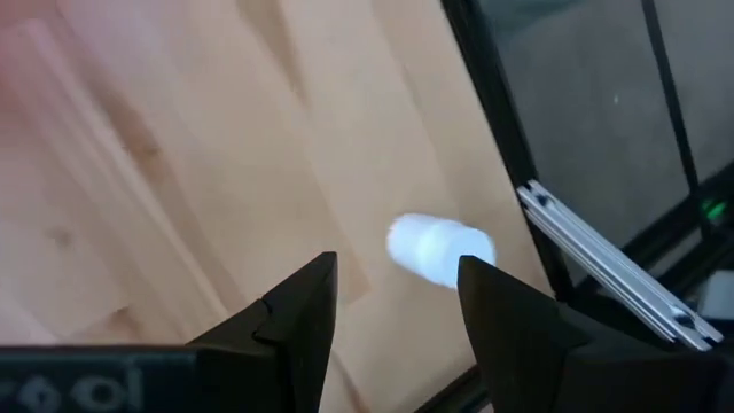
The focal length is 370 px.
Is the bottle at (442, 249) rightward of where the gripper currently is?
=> Yes
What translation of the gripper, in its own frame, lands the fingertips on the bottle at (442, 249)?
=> 1.2 inches to the right; 1.5 inches down; 3.8 inches forward
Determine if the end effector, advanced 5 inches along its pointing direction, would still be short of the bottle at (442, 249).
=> No
